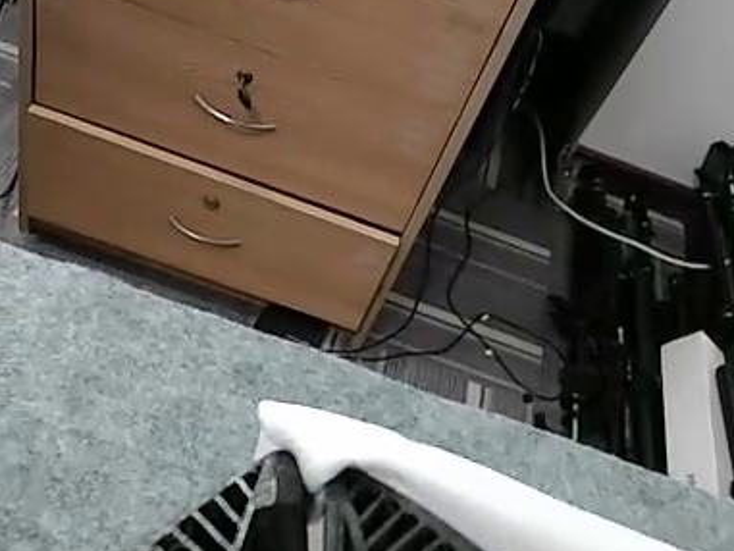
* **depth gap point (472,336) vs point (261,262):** 18.6 cm.
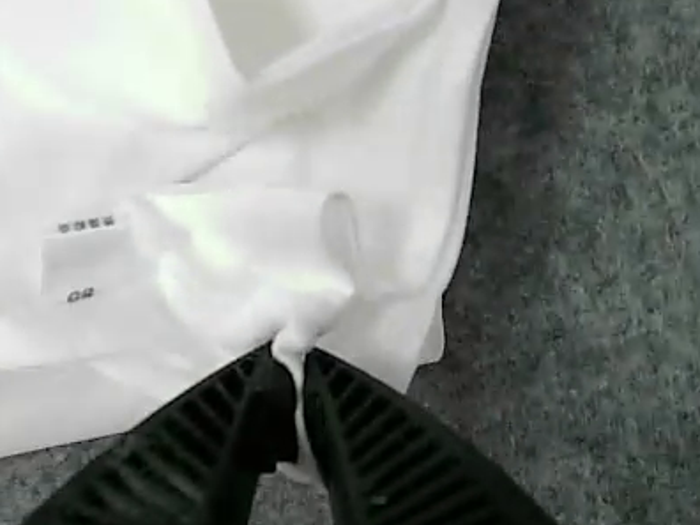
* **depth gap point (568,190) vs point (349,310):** 2.9 cm.
